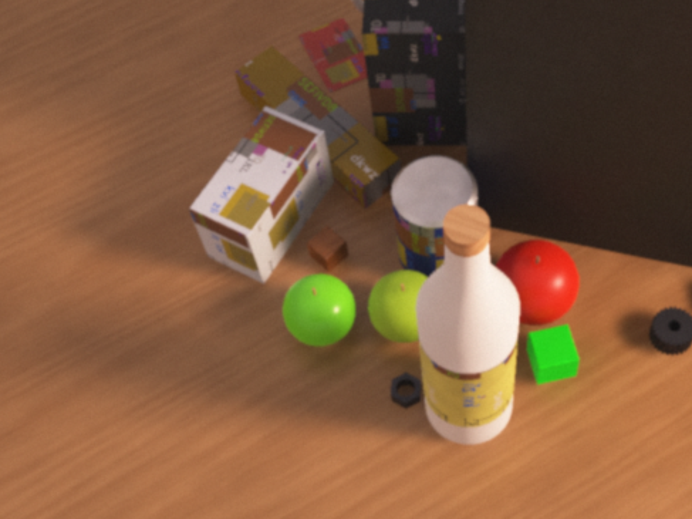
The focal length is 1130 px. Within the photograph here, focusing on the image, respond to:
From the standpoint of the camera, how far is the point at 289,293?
1.001m

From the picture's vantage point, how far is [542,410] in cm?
97.5

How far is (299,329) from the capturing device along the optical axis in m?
0.990

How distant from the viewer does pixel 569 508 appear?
3.048ft

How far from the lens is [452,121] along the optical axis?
1.088m

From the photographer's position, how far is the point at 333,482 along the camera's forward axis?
37.85 inches

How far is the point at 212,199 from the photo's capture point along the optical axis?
1015 mm

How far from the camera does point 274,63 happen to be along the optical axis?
114.8 centimetres

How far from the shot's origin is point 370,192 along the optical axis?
3.542ft

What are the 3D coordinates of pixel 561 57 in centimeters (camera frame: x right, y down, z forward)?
(16.0, -15.0, 83.5)

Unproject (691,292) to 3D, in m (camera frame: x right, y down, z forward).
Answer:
(0.315, 0.030, 1.016)
